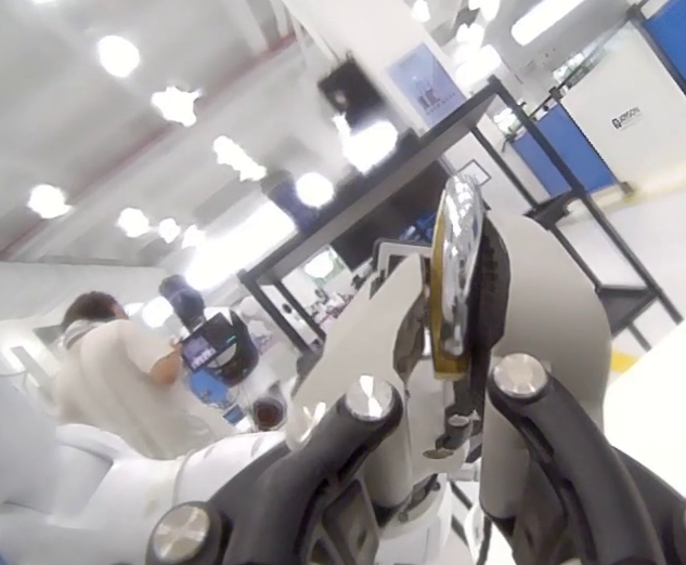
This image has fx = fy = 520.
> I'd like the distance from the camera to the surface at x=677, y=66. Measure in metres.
Approximately 2.807 m.
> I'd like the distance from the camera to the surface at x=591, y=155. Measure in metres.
Approximately 4.117 m.
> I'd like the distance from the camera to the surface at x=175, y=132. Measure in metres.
Approximately 6.468 m.
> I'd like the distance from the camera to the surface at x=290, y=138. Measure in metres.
Approximately 6.575 m.
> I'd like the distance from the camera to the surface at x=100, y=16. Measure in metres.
Approximately 4.867 m.
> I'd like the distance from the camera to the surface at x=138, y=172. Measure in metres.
Approximately 6.583 m.
